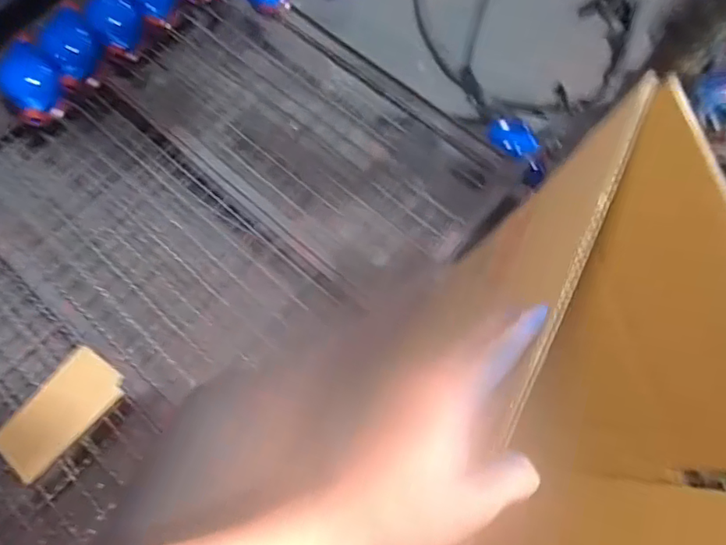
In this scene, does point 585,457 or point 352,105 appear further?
point 352,105

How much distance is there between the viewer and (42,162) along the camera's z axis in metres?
0.829

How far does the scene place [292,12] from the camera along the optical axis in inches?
35.98

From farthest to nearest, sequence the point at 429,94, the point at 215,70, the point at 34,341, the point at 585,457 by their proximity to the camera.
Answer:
1. the point at 429,94
2. the point at 215,70
3. the point at 34,341
4. the point at 585,457

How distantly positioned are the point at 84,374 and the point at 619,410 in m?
0.614

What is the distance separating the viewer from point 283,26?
897mm

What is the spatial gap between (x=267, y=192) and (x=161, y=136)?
19.0 centimetres

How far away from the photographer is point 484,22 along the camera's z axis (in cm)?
103.3

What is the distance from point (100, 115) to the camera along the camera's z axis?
0.847 m

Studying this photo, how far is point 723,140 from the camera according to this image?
48.1cm

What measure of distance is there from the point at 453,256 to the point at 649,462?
38.1 cm

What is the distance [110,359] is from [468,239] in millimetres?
516

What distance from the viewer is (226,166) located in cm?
85.5

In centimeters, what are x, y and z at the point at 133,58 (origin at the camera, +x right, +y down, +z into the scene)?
(-37.6, -35.1, 86.5)

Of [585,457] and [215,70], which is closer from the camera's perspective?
[585,457]

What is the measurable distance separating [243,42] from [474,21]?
17.47 inches

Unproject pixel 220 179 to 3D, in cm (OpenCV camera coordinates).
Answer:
(-22.4, -14.5, 83.8)

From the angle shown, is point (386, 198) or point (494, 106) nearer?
point (386, 198)

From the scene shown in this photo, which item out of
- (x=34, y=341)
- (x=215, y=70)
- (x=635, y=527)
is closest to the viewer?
(x=635, y=527)

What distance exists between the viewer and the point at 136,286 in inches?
30.78

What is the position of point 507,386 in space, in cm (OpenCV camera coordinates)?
(7.9, 6.2, 31.0)

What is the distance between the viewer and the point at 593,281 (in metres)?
0.504

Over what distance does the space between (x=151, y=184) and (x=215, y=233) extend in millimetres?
139
